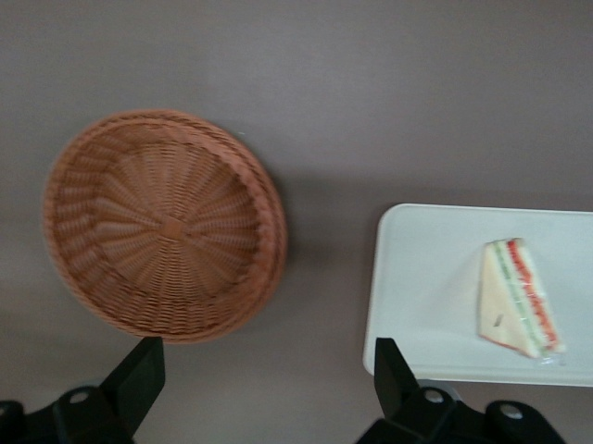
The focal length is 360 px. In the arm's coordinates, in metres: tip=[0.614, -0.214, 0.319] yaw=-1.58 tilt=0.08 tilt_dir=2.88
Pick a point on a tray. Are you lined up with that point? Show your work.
Tray: at (422, 307)
Where the gripper would land: (293, 207)
Offset right in the picture ~ 0.180 m
Offset up in the picture ~ -0.145 m
Picture right, in the arm's axes = (cos(yaw), sin(yaw)) = (cos(-1.58), sin(-1.58)) = (-0.009, -1.000)
Picture up, in the arm's axes = (-sin(yaw), cos(yaw)) = (1.000, -0.009)
Move = offset right * picture right + offset up * picture up = 0.180 * (-0.009, -1.000) + (-0.145) * (1.000, -0.009) = (-0.147, -0.179) m
New position = tip + move = (0.614, -0.214) + (-0.147, -0.179) = (0.467, -0.393) m
Distance to move = sqrt((-0.147)**2 + (-0.179)**2) = 0.232 m
Lined up (within 0.02 m)? 0.232 >= 0.02, so no
